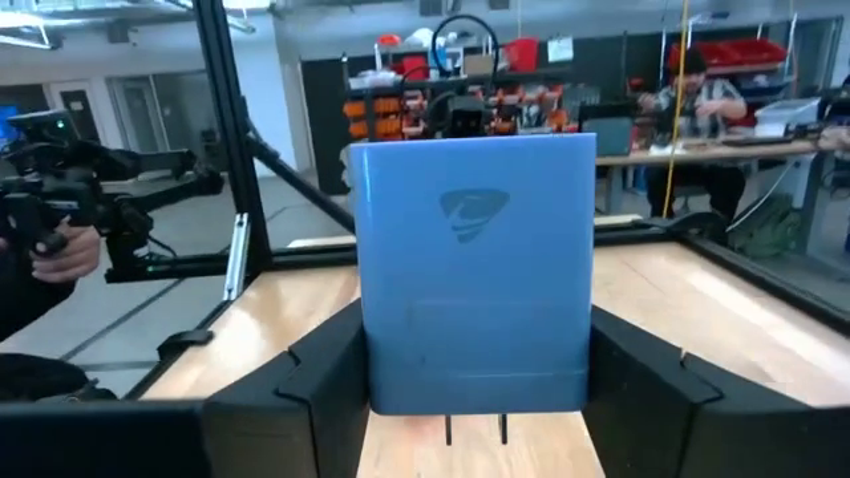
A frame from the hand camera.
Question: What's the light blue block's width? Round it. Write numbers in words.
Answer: Four centimetres.

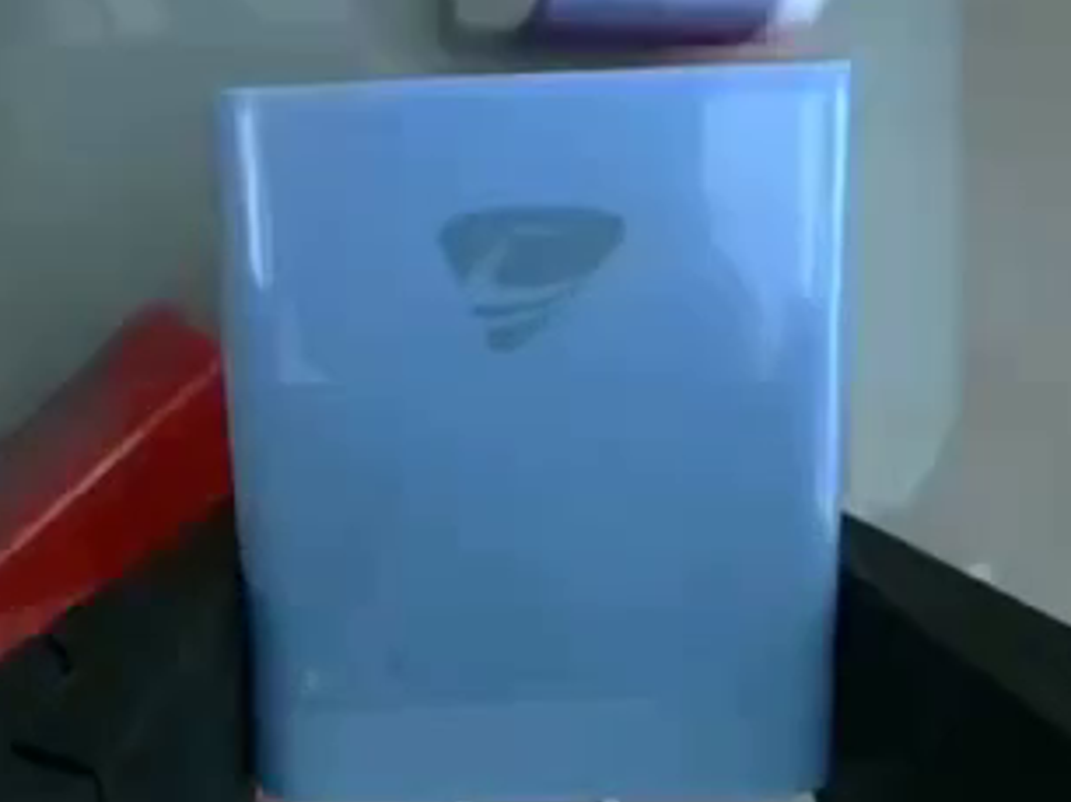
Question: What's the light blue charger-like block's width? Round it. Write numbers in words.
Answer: Four centimetres.

